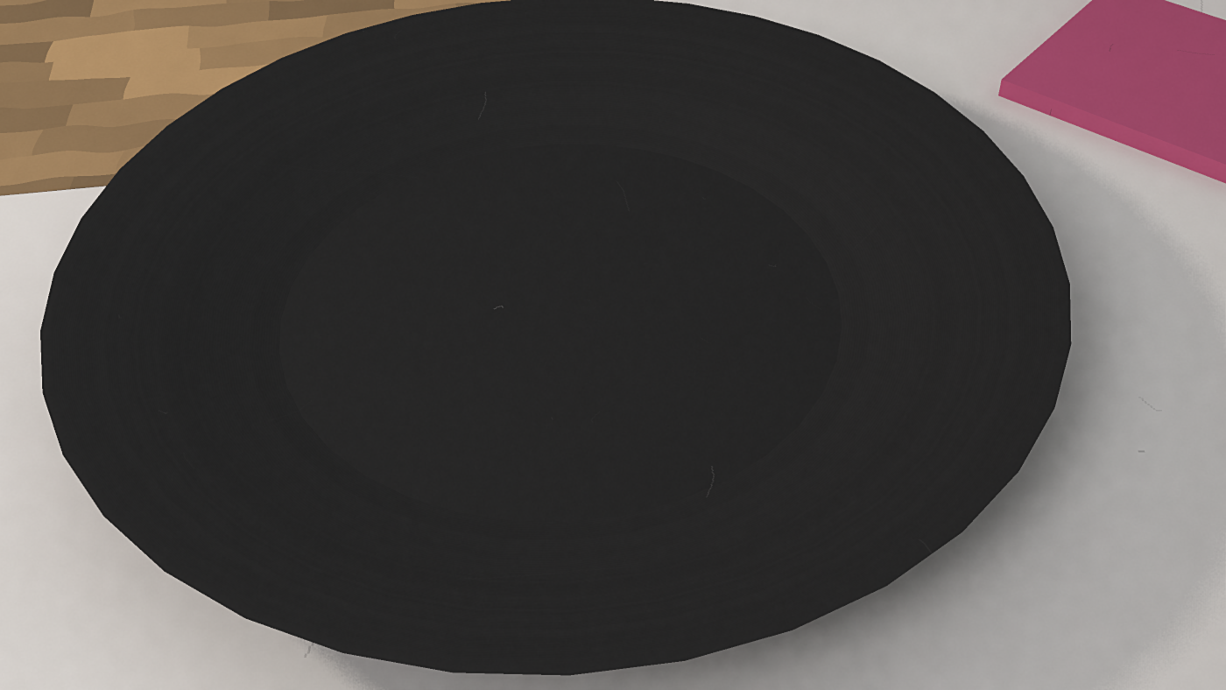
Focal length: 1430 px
Which sits closer to the camera, the plate at x=555, y=335 or point x=662, y=138, in this frame?
plate at x=555, y=335
hey which is further back, point x=1131, y=3 or point x=886, y=158
point x=1131, y=3
Which one is more distant from the lens: point x=539, y=274 or point x=564, y=528?
point x=539, y=274
At what distance from the camera does point x=1111, y=214 appear (millimeters)? Leave out the unit.
432
Camera-to-point x=1039, y=192 range (millimeters)? Leave out the unit.
440
how far away is the plate at x=555, y=335 from point x=564, y=528
(in millimeters) Leave out the unit.
69
